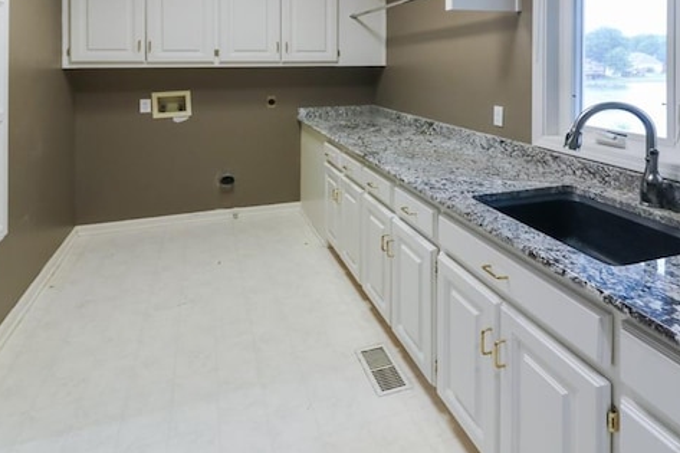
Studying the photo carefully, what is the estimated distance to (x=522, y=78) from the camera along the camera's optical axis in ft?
8.35

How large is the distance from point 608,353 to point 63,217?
3.95m

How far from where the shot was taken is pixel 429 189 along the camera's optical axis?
195 centimetres

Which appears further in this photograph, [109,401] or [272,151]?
[272,151]

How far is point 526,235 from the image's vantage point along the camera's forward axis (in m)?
1.40

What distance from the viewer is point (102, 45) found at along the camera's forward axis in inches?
156

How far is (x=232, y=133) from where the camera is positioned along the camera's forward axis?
4697 mm

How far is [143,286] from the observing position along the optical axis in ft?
11.2

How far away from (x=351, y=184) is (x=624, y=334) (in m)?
2.16

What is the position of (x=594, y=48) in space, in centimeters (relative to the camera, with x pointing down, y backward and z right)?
(-78, -223, 111)

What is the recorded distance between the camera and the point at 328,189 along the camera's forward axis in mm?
3704

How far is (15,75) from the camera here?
9.56 feet

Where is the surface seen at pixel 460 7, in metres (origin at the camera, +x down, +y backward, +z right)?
(-1.03, -2.44, 0.57)

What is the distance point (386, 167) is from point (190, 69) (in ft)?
8.97

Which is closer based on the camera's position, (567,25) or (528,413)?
(528,413)

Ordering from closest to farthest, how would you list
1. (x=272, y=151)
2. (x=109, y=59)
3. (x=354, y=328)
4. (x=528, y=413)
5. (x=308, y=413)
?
1. (x=528, y=413)
2. (x=308, y=413)
3. (x=354, y=328)
4. (x=109, y=59)
5. (x=272, y=151)

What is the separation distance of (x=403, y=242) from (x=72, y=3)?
10.4 ft

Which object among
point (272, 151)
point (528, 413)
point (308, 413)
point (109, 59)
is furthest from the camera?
point (272, 151)

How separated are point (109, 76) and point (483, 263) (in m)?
3.79

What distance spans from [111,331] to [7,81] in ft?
4.41

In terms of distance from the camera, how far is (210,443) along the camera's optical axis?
6.51 ft

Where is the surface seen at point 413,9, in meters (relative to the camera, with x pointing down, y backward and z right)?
(-1.60, -3.85, 0.54)

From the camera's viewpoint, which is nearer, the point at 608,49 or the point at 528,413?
the point at 528,413
